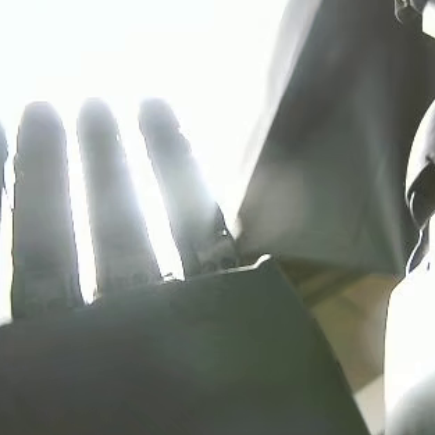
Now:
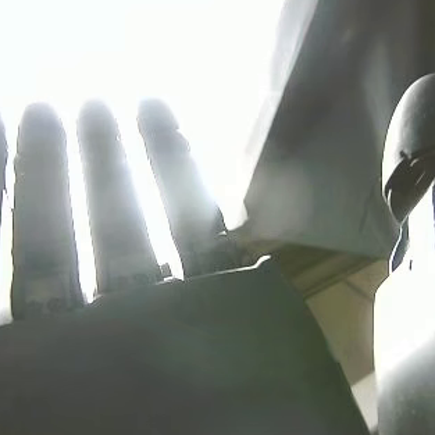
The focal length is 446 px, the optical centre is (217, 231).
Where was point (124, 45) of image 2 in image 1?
[124, 52]
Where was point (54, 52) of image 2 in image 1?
[54, 58]
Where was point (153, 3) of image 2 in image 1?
[154, 11]
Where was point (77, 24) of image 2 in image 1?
[77, 30]
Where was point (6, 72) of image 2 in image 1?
[3, 79]
